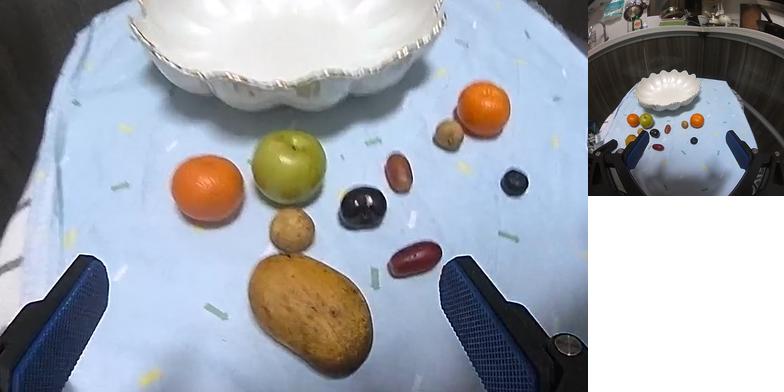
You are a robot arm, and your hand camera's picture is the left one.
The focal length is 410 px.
Input: Estimate the dark plum at 362,208's real width, not how big it looks in the image. Report lengths in centimeters.
Output: About 2.9 cm.
Input: quick check: the white scalloped bowl at 288,24 or the green apple at 289,167 closer to cam?
Output: The green apple.
Input: Using depth, how far is the white scalloped bowl at 288,24 from the mango at 311,316? Report lengths in centimeters.
Output: About 31.1 cm.
